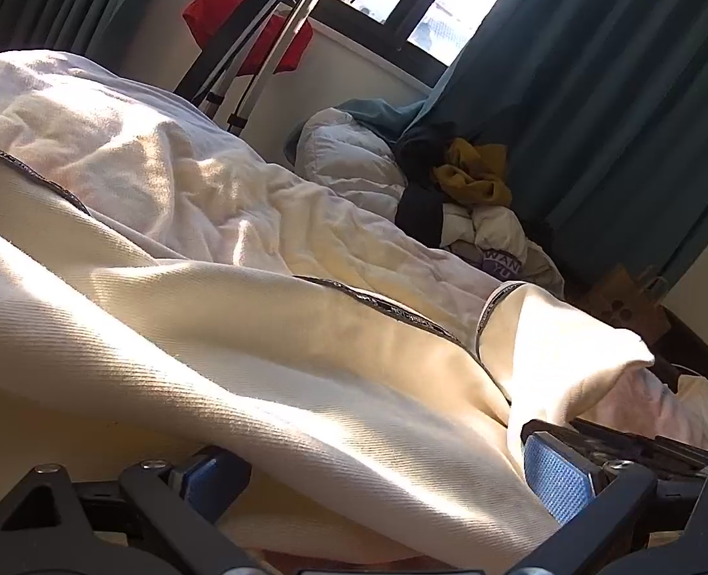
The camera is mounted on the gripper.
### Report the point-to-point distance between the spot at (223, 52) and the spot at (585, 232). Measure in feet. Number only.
4.9

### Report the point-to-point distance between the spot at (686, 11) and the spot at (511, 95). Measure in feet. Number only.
2.8

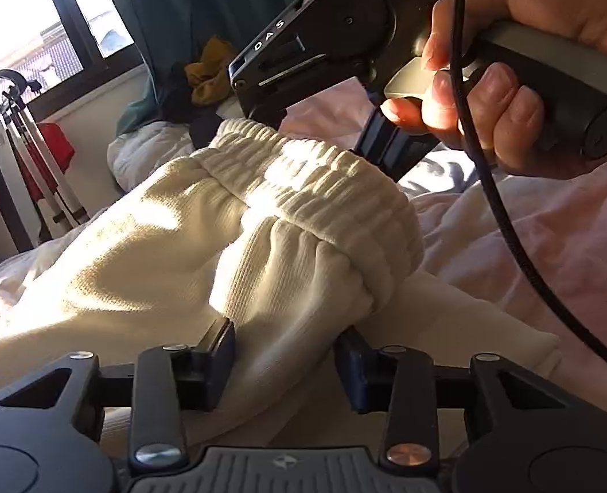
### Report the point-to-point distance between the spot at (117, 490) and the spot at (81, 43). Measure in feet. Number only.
6.1

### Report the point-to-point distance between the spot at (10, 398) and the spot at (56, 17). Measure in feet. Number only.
6.3

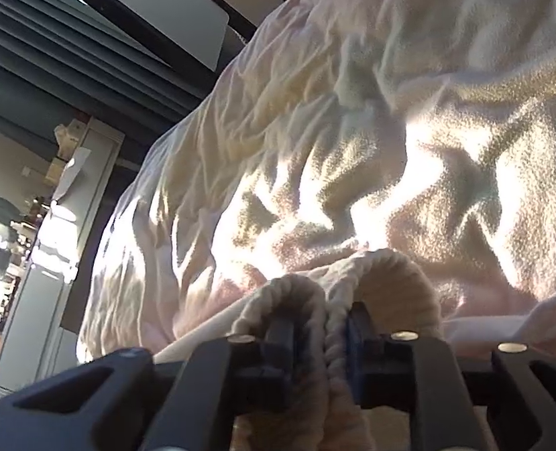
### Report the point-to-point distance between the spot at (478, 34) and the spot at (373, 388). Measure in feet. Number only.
0.7

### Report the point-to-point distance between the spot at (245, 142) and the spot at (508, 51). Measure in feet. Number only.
1.0

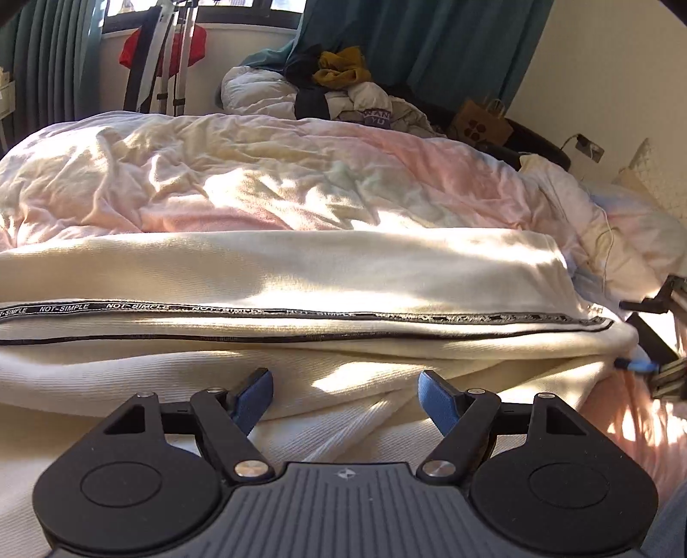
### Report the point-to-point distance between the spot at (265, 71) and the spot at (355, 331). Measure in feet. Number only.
4.2

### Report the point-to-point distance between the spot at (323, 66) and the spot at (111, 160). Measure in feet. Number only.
3.4

